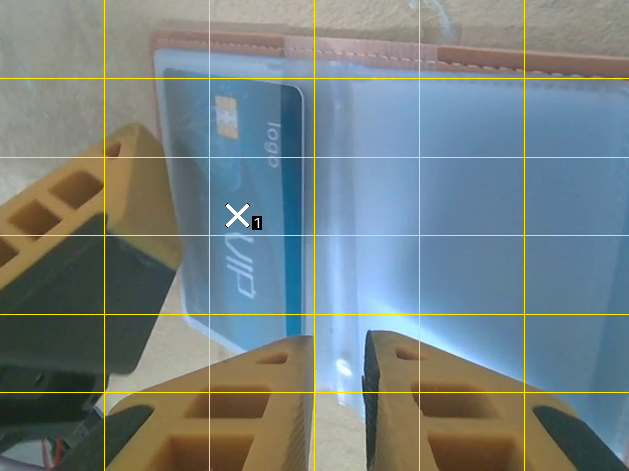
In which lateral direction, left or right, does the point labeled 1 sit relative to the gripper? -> left
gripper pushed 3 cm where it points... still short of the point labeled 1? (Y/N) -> Y
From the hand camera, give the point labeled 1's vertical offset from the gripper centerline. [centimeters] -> 0.7 cm up
